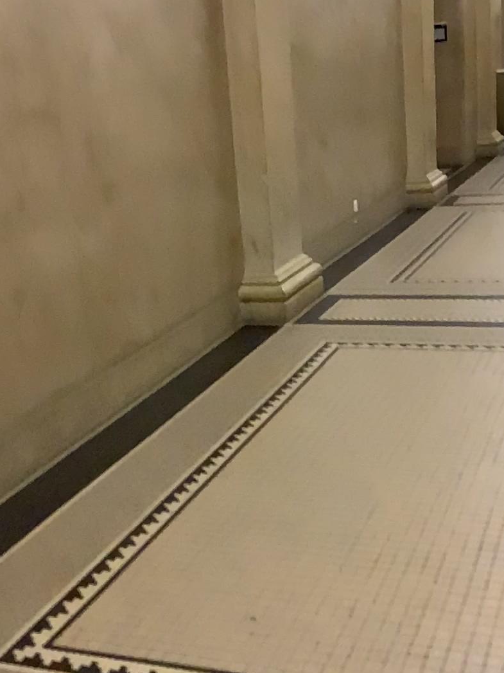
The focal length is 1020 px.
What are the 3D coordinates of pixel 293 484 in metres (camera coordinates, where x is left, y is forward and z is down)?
(-0.14, 3.46, 0.50)

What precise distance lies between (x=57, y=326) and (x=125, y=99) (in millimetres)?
1086

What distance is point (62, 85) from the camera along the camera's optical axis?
151 inches

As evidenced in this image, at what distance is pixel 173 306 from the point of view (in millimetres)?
4837

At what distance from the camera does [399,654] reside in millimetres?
2433

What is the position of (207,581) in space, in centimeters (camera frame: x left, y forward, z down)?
(12, 285, 68)

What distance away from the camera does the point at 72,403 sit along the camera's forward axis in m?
4.00

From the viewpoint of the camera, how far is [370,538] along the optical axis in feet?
9.94

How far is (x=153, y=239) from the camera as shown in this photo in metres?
4.62

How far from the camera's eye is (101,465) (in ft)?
12.5

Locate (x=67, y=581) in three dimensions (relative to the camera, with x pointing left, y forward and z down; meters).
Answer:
(0.53, 2.91, 0.70)

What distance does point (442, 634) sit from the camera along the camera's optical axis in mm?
2501

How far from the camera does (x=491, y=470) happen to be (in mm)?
3447
